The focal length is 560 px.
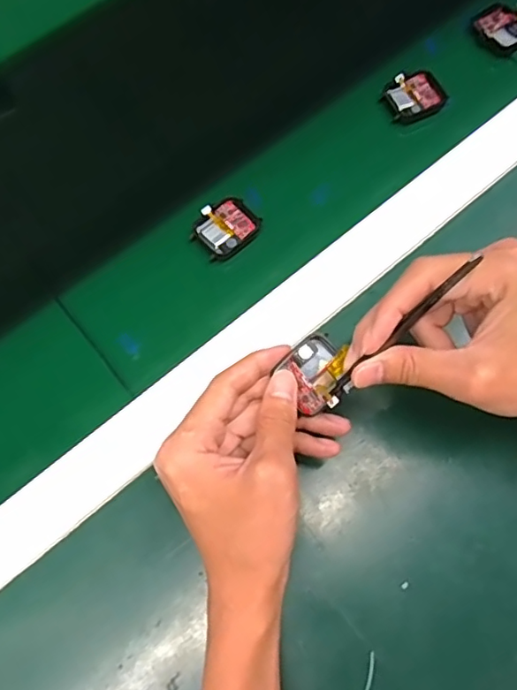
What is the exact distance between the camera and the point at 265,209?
1.361ft

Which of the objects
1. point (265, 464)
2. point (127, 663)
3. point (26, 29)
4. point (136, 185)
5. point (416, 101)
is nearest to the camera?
point (265, 464)

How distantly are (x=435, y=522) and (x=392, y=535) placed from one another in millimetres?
28

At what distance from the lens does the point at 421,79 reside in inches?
17.88

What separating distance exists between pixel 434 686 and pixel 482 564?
75mm

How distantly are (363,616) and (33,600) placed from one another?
19.6 centimetres

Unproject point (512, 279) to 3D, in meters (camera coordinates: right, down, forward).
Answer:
(0.123, -0.031, 0.273)

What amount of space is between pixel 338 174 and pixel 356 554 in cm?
27.6

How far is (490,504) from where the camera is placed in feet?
1.121

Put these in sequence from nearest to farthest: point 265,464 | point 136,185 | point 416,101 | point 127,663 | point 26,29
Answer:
1. point 265,464
2. point 127,663
3. point 416,101
4. point 26,29
5. point 136,185

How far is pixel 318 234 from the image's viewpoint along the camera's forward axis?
0.414 metres

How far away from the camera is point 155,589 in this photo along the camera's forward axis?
1.066 ft

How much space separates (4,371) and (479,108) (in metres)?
0.437

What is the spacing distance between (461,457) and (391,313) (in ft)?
0.421

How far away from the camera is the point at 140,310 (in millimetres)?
396

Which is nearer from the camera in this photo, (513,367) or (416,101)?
(513,367)

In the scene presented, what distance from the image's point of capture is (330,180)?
430 millimetres

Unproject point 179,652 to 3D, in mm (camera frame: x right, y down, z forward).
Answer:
(-46, 179, 312)

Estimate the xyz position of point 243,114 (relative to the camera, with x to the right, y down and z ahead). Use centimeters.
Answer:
(-4.3, -64.7, 161.6)

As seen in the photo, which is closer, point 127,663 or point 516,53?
point 127,663

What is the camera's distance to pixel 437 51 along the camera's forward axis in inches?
18.79

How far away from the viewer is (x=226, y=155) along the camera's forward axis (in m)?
1.628

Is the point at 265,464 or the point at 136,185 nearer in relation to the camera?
the point at 265,464
